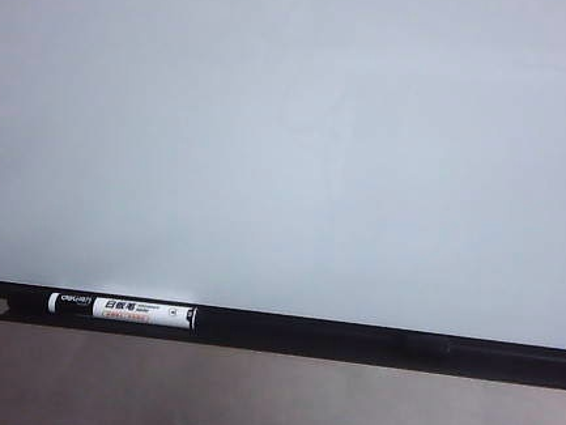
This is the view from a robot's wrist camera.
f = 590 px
The image puts the spot at x=484, y=419 at a depth of 104 cm.
Taking depth into account, the whiteboard at x=272, y=114 and the spot at x=484, y=419 are 87 cm apart.
Along the camera's viewing axis, the whiteboard at x=272, y=114 is 37 cm out.
The estimated depth of the spot at x=204, y=328 from the camera is 41 cm.
The spot at x=101, y=119 appears at a camera distance of 38 cm.
